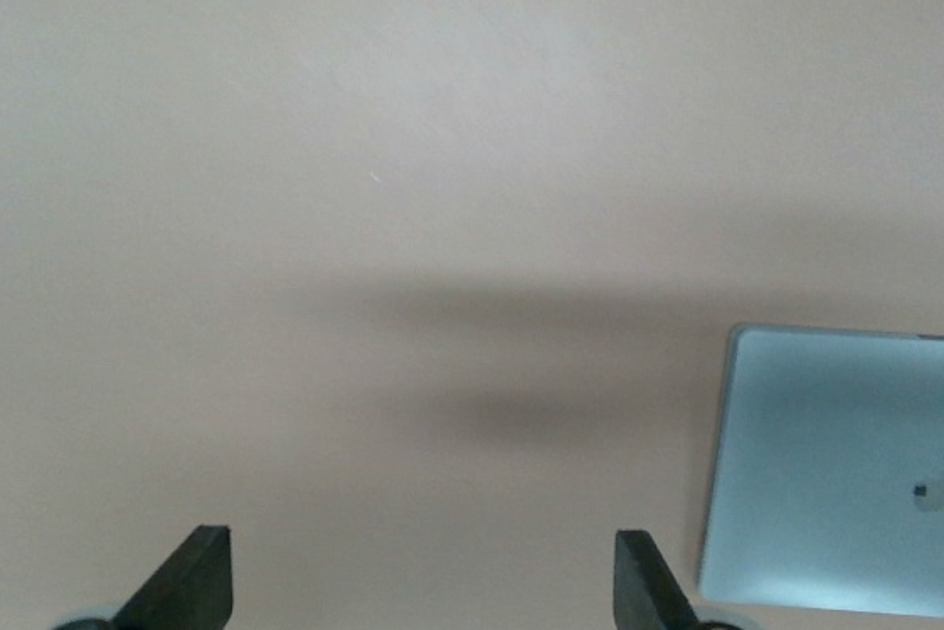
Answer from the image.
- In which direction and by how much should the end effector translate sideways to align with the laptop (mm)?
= 287 to the right
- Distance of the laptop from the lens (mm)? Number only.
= 460
